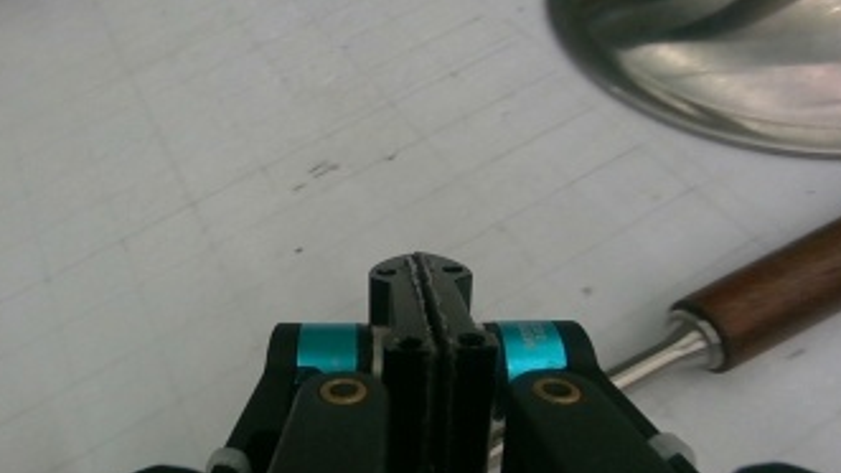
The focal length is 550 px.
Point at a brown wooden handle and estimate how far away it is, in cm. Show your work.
Pixel: (834, 265)
Edges: (783, 246), (820, 319)
Apparent span = sqrt((820 - 783)^2 + (319 - 246)^2) = 82 px
True span: about 1.7 cm
Depth = focal length * true span / apparent span = 550 * 1.7 / 82 = 11.4 cm
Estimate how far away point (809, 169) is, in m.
0.143
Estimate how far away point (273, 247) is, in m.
0.157
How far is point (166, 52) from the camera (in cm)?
21.5
